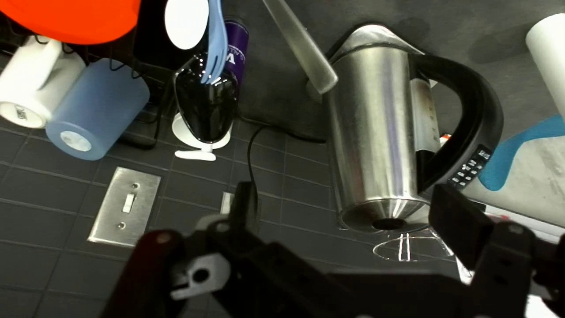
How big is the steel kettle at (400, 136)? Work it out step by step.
Actual size ~ 19.6 cm
Edges: (329, 145), (502, 124)
Apparent size = sqrt((502 - 329)**2 + (145 - 124)**2) = 174 px
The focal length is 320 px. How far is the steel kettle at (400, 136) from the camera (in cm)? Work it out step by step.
Distance = focal length * actual size / apparent size = 320 * 19.6 / 174 = 36.0 cm
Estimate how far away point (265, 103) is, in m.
0.580
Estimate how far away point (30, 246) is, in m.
0.390
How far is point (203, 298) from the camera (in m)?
0.446
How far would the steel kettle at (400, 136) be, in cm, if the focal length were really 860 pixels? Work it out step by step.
Distance = focal length * actual size / apparent size = 860 * 19.6 / 174 = 96.9 cm
